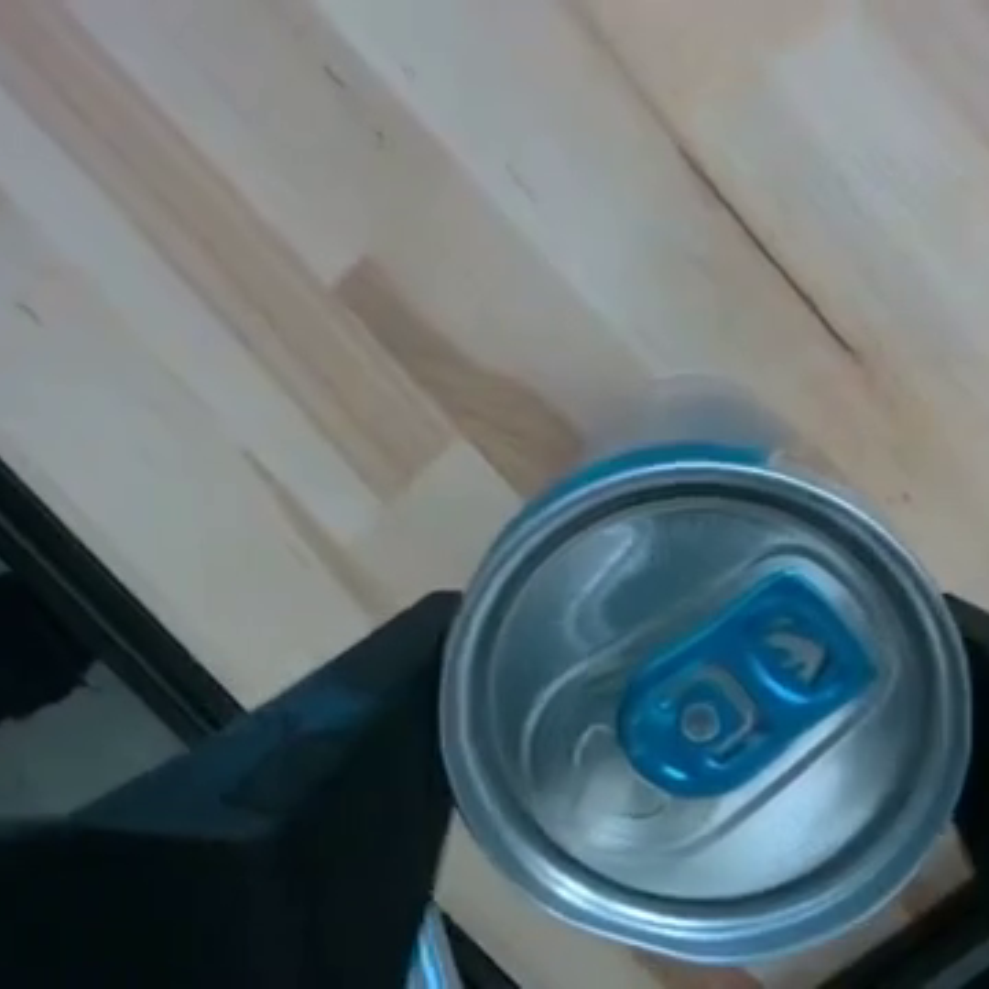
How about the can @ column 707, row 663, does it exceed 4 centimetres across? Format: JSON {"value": true}
